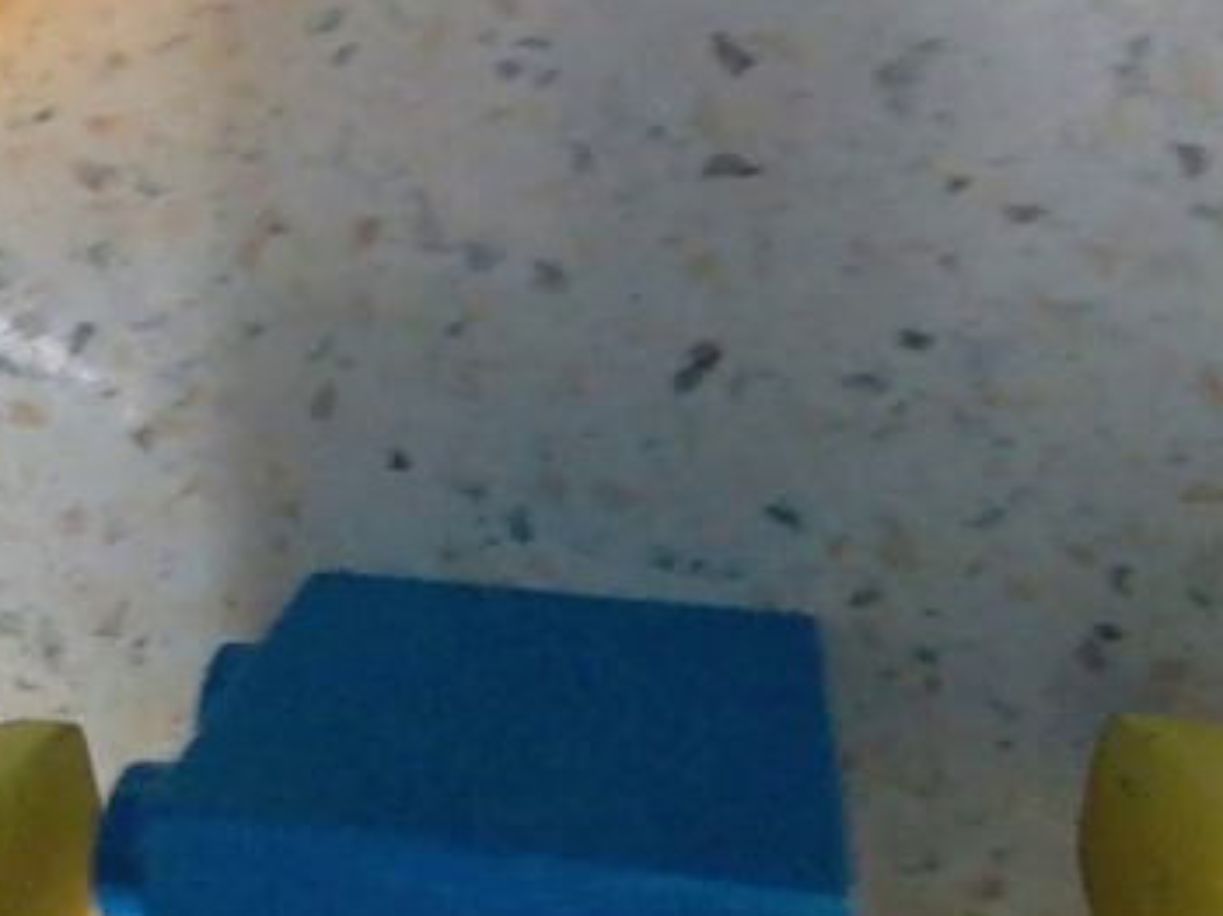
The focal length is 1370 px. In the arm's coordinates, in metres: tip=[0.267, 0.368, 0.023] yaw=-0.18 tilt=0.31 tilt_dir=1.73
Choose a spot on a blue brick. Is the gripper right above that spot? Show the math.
Blue brick: at (494, 861)
Spot straight below the gripper: (588, 788)
Error right in the picture ~ -0.003 m
Error up in the picture ~ 0.007 m (as if seen from straight overhead; perspective puts the point's pixel below the landing spot)
Picture right, in the arm's axes = (cos(yaw), sin(yaw)) = (cos(-0.18), sin(-0.18)) = (0.984, -0.179)
Picture up, in the arm's axes = (-sin(yaw), cos(yaw)) = (0.179, 0.984)
Move = error right * picture right + error up * picture up = -0.003 * (0.984, -0.179) + 0.007 * (0.179, 0.984) = (-0.002, 0.007) m
Goal = tip + move = (0.267, 0.368) + (-0.002, 0.007) = (0.265, 0.375) m
Length of the move = sqrt((-0.002)**2 + 0.007**2) = 0.007 m
Lined up (within 0.02 m)? 0.007 < 0.02, so yes
